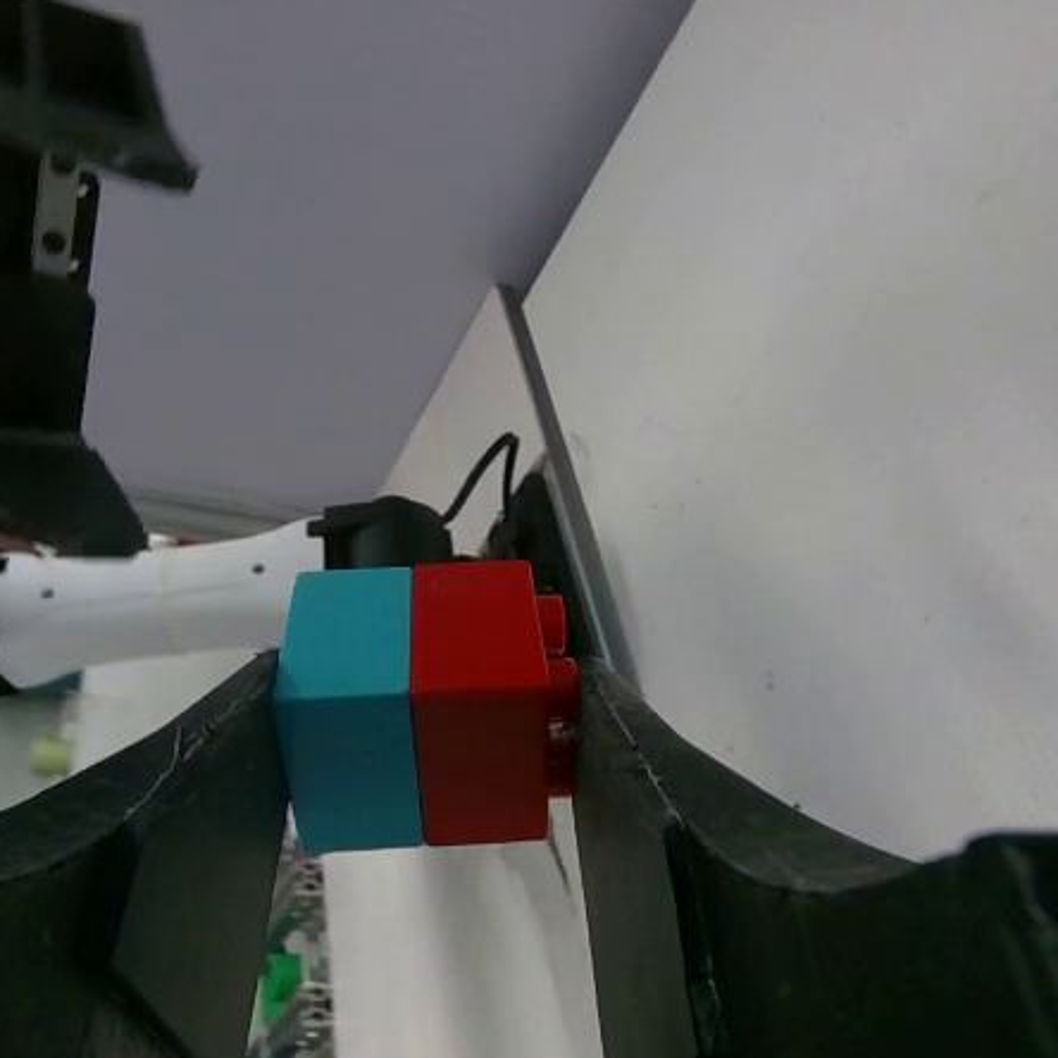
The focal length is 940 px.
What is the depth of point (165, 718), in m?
2.69
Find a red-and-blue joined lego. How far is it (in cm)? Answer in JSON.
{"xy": [430, 696], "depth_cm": 12.6}
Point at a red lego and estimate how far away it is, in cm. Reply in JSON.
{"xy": [487, 685], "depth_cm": 12.6}
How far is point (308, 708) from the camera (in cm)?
12.6
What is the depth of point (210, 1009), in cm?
9.7
